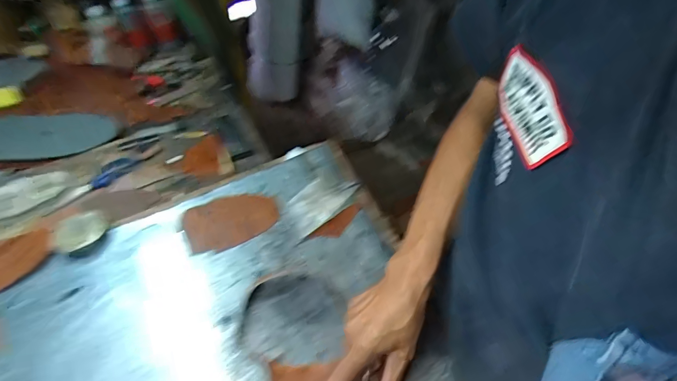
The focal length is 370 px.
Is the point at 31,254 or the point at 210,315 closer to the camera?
the point at 210,315

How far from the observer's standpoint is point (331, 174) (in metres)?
0.639

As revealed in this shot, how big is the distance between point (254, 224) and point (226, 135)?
0.316m

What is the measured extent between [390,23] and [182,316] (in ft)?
5.411

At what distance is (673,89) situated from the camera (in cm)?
16.1

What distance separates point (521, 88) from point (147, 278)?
53.7cm

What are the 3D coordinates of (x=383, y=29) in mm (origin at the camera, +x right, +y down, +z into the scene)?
(215, -769, 1764)

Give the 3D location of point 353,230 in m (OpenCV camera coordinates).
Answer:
(0.023, 0.062, 0.564)

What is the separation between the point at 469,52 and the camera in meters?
1.910

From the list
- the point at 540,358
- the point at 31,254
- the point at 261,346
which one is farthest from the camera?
the point at 31,254

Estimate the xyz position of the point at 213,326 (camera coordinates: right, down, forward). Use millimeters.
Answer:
(-165, 180, 488)

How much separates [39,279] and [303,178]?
420 mm

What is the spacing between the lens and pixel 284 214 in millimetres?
596

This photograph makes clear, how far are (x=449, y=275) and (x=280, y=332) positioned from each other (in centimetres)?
22.8

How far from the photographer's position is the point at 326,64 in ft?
6.772

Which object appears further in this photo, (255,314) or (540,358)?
(255,314)

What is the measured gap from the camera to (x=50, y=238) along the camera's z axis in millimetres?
569

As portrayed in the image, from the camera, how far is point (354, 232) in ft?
1.839

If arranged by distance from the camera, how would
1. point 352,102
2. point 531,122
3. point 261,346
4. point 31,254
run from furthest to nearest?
point 352,102 → point 31,254 → point 261,346 → point 531,122

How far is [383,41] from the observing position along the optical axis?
178.1cm

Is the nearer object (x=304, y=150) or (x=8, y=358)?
(x=8, y=358)

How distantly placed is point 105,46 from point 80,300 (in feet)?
2.469

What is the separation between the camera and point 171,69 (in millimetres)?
1020
